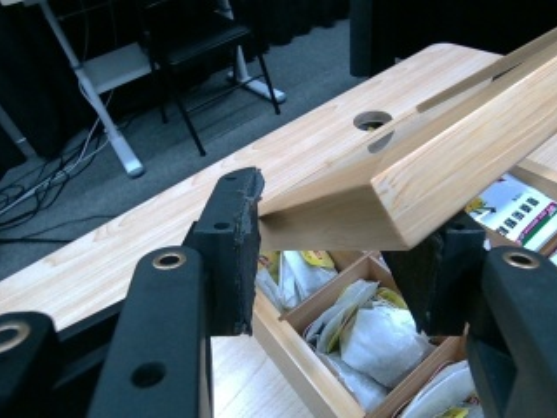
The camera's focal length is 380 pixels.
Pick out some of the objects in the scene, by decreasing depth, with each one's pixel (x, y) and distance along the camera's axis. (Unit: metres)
- white metal desk: [122, 65], 1.715 m
- white printed packet: [310, 270], 0.260 m
- white printed packet: [382, 342], 0.208 m

